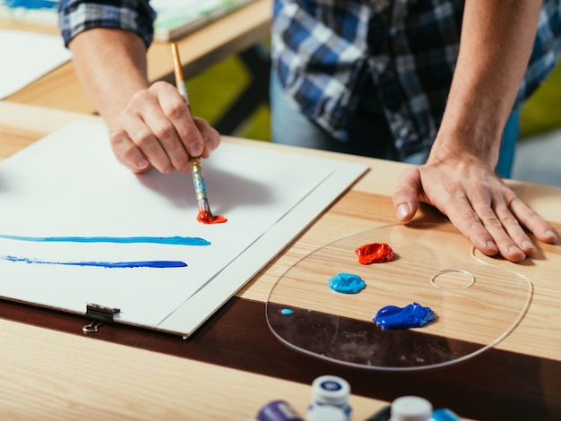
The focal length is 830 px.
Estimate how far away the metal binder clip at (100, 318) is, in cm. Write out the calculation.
Opposite edges: (85, 313), (119, 313)
Real size ≈ 3.4 cm
Size in the image = 119 − 85 = 34 px
Distance = focal length × real size / size in the image = 830 × 3.4 / 34 = 83.0 cm
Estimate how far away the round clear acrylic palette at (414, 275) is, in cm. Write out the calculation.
Opposite edges: (265, 302), (531, 300)
Real size ≈ 27.0 cm
Size in the image = √((531 − 265)² + (302 − 300)²) = 266 px
Distance = focal length × real size / size in the image = 830 × 27.0 / 266 = 84.2 cm
